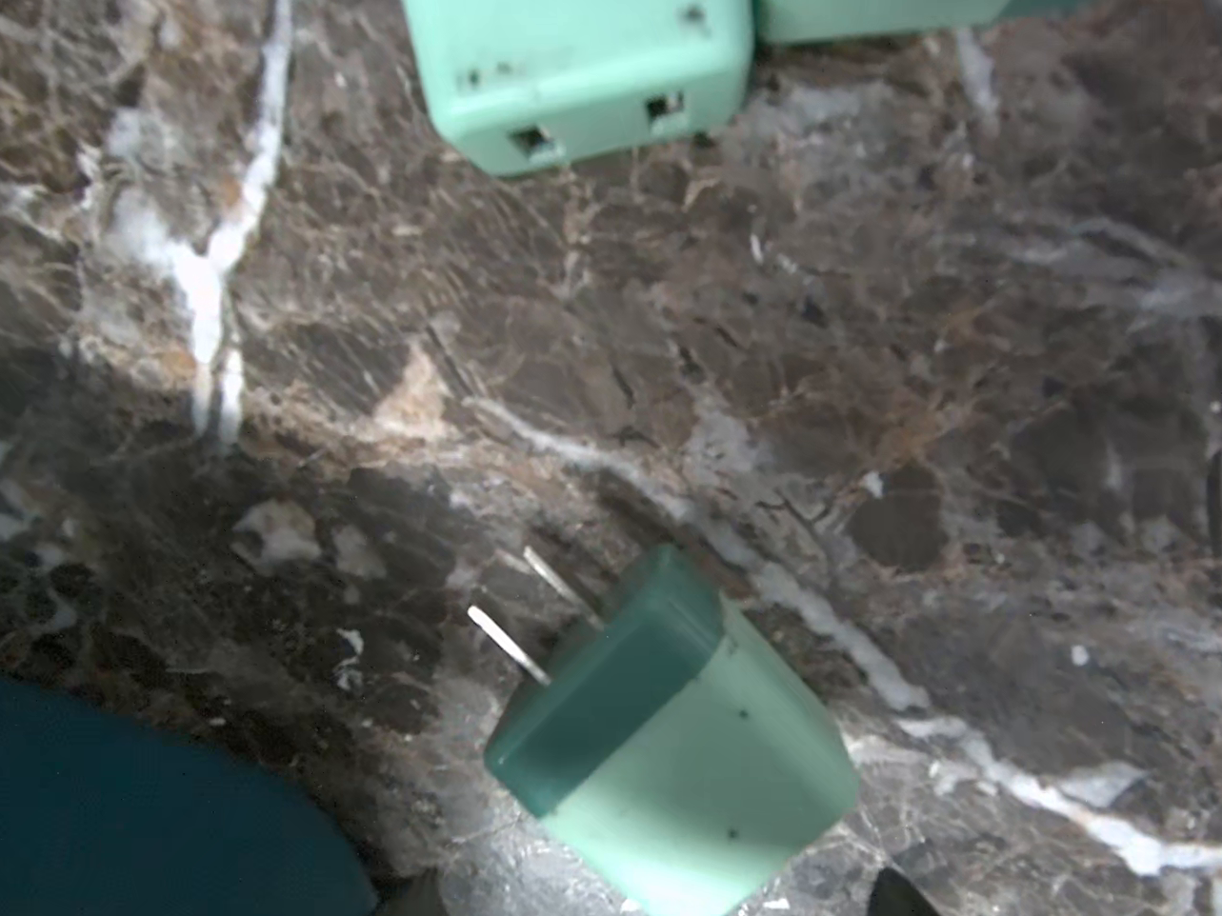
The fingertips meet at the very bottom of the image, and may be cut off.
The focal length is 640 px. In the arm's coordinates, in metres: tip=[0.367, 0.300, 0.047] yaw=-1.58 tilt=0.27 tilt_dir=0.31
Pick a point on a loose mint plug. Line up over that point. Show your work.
Loose mint plug: pixel (674, 744)
Going straight down, the gripper lands at: (647, 876)
Error right in the picture ≈ 0.004 m
Error up in the picture ≈ 0.022 m
Picture right, in the arm's axes = (cos(yaw), sin(yaw)) = (cos(-1.58), sin(-1.58)) = (-0.009, -1.000)
Picture up, in the arm's axes = (-sin(yaw), cos(yaw)) = (1.000, -0.009)
Move = error right × picture right + error up × picture up = 0.004 × (-0.009, -1.000) + 0.022 × (1.000, -0.009) = (0.022, -0.004) m
Target = tip + move = (0.367, 0.300) + (0.022, -0.004) = (0.389, 0.296) m
Length of the move = √(0.022² + (-0.004)²) = 0.022 m
Lined up before moving (within 0.02 m)? 0.022 ≥ 0.02, so no
